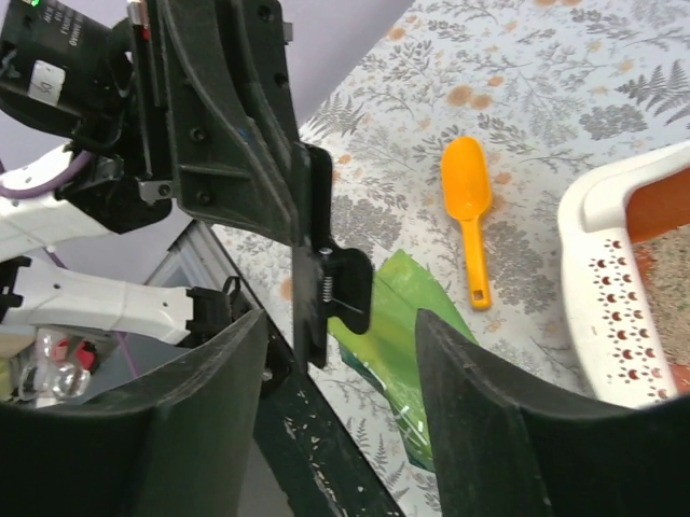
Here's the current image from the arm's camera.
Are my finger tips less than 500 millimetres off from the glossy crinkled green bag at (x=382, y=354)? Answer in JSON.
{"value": true}
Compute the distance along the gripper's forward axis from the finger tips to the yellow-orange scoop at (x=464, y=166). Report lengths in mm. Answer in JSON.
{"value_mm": 364}
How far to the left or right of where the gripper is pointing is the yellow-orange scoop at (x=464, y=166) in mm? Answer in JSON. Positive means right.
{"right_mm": 152}
